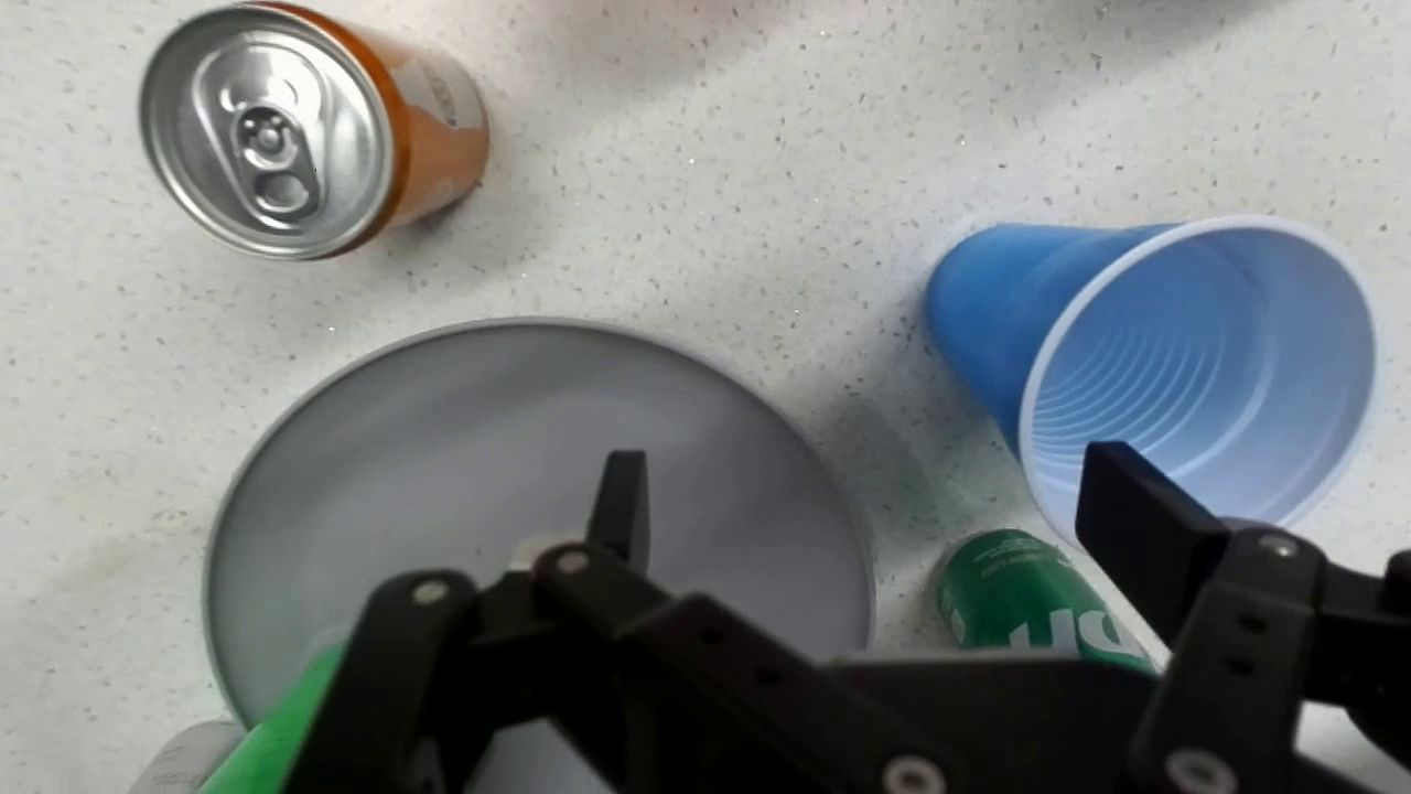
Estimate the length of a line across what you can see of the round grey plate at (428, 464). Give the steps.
Real size ≈ 23.7 cm
Opposite edges: (210, 540), (827, 471)
Size in pixels = √((827 - 210)² + (540 - 471)²) = 621 px
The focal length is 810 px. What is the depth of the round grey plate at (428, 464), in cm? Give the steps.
Depth = focal length · real size / size in pixels = 810 · 23.7 / 621 = 30.9 cm
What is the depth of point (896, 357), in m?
0.31
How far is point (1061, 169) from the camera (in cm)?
29.2
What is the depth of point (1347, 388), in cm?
20.5
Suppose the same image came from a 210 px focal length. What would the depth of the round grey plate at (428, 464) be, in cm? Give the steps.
Depth = focal length · real size / size in pixels = 210 · 23.7 / 621 = 8.0 cm
